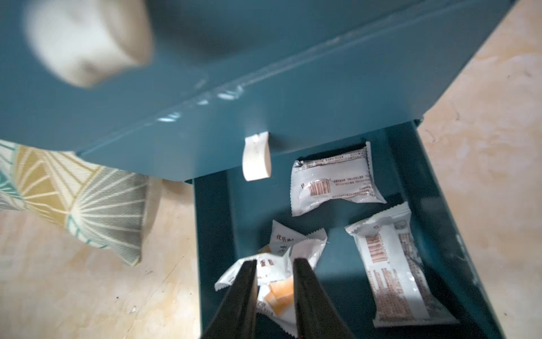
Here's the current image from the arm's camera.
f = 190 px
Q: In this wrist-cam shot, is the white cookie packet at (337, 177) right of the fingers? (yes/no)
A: Yes.
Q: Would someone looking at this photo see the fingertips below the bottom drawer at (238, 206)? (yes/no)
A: Yes.
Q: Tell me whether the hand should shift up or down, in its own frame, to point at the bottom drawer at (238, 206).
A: Move down.
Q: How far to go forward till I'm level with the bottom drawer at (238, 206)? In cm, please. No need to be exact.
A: Roughly 12 cm ahead of the tips.
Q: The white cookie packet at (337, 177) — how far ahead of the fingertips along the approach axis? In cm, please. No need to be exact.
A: 10 cm more.
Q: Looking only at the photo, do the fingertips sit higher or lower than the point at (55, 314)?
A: In the photo, the fingertips appear higher than the point at (55, 314).
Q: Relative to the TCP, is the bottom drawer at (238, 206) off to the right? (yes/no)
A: No.
